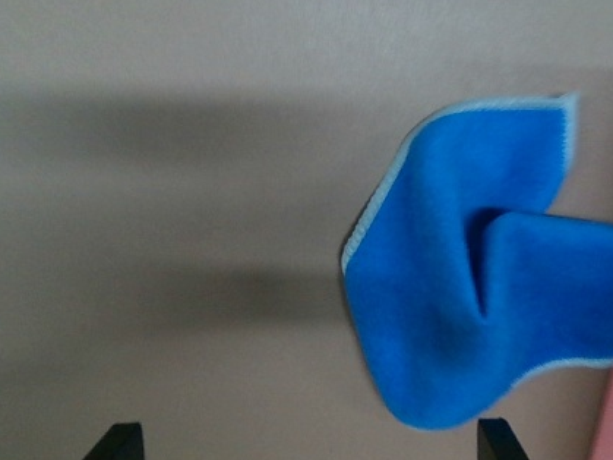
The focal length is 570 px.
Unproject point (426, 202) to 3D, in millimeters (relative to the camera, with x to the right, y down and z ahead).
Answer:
(60, -13, 277)

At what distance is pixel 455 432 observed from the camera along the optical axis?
0.326 meters

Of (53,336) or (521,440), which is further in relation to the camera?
(521,440)

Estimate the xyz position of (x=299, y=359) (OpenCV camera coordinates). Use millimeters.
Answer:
(-3, 71, 312)

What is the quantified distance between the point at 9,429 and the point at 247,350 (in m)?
0.137

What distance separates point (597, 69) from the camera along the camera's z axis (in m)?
0.270

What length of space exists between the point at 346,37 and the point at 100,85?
4.62 inches

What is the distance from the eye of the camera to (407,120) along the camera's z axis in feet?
0.909

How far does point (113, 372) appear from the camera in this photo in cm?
31.2

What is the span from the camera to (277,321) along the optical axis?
0.306 metres

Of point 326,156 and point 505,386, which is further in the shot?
point 505,386

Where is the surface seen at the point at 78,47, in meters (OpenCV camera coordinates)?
(-0.104, -0.084, 0.266)

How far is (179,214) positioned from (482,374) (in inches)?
6.97

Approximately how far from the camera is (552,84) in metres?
0.272

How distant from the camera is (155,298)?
301 mm

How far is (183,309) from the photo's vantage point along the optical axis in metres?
0.303

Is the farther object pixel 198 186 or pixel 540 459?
pixel 540 459

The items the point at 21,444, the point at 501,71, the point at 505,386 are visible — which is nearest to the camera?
the point at 501,71

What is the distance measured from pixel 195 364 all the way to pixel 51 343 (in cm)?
7.4

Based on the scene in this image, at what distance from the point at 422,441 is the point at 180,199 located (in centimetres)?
19.4

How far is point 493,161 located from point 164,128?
16.3 cm

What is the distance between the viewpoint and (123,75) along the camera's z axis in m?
0.270

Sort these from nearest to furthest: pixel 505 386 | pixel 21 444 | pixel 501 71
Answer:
pixel 501 71
pixel 505 386
pixel 21 444
